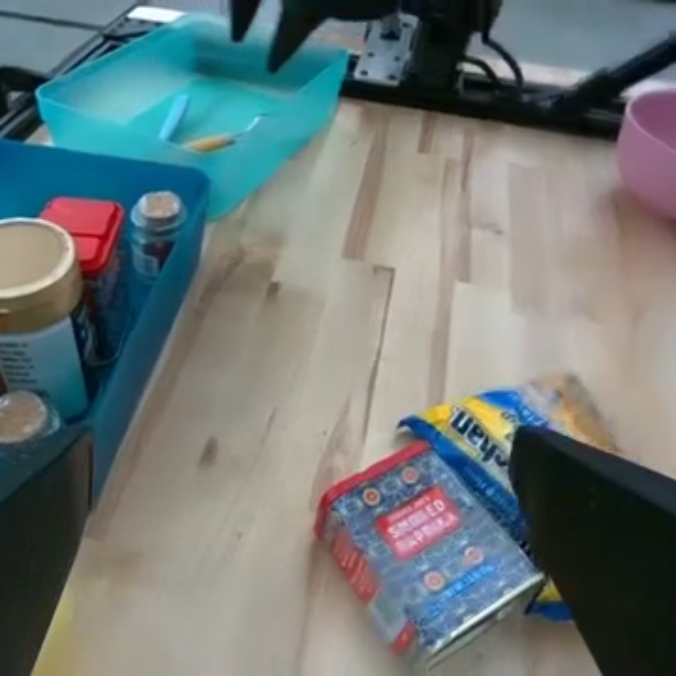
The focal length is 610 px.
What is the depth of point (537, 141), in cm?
61.8
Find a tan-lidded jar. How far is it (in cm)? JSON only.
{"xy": [12, 269], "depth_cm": 28.4}
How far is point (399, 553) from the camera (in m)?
0.264
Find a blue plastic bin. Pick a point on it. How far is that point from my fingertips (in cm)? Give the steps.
Where the fingertips would meet: pixel (309, 450), depth ≈ 11.0 cm
Blue plastic bin: pixel (107, 102), depth ≈ 57.8 cm
Ahead = object depth − fingertip depth = 57.8 − 11.0 = 46.8 cm
Right of the fingertips ≈ -14.9 cm
Down from the fingertips ≈ -25.0 cm
Distance = √(ahead² + right² + down²) = √(46.8² + (-14.9)² + (-25.0)²) = 55.1 cm
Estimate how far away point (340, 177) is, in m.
0.553
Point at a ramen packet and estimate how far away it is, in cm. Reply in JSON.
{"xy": [466, 429], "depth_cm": 32.7}
